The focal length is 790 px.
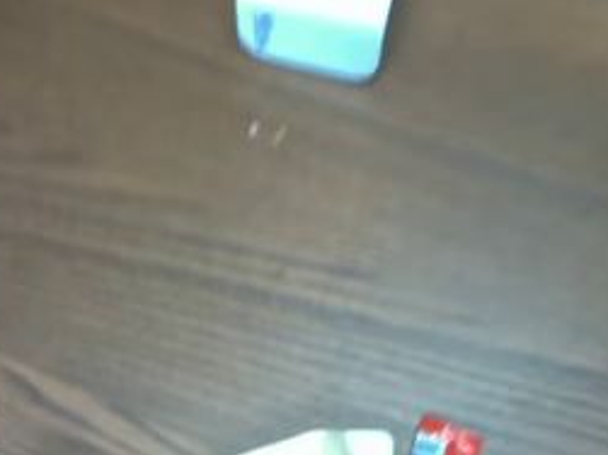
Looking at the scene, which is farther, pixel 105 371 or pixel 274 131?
pixel 274 131

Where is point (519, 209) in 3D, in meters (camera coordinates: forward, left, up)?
(0.455, -0.128, 0.011)

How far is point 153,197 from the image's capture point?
0.470 metres

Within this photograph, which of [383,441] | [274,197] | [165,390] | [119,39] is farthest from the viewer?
[119,39]

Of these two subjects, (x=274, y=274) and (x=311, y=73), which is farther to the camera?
(x=311, y=73)

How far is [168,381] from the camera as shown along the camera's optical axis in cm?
43.3

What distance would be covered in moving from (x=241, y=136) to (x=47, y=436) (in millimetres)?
196

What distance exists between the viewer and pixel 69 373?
438 millimetres

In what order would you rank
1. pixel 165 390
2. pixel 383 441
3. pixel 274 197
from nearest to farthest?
1. pixel 383 441
2. pixel 165 390
3. pixel 274 197

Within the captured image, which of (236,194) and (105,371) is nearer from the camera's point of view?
(105,371)

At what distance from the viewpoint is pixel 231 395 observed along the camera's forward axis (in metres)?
0.429

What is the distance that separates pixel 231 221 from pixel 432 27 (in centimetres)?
18.1

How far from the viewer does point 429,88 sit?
485mm

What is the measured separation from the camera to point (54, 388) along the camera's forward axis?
1.427 ft

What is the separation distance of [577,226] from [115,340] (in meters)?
0.270

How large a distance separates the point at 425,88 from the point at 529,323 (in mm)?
159

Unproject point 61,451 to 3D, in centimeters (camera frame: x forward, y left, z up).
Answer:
(42.4, 12.3, -11.5)

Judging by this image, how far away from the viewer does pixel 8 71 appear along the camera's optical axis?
0.503m

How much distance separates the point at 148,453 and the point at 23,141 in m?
0.201

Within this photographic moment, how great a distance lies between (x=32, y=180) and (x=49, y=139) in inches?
1.08

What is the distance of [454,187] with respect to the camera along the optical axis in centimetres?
46.2

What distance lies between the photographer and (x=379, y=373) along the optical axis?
0.428 metres

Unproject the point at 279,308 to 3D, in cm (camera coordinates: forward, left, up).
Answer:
(44.3, 1.2, -4.5)
